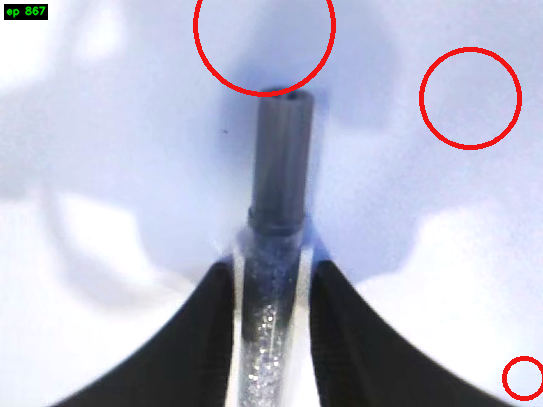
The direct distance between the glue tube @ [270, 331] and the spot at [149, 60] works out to 77 mm.
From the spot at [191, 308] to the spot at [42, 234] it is 56 mm.
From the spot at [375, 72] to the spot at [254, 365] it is 88 mm.
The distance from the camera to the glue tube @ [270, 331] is 117 mm.
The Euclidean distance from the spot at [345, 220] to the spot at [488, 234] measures 38 mm.
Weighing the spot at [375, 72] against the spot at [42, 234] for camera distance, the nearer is the spot at [375, 72].
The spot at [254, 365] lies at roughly 123 mm from the camera.
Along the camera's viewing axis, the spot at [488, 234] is 113 mm out.
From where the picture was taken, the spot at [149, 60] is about 95 mm away.
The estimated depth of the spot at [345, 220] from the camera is 113 mm.
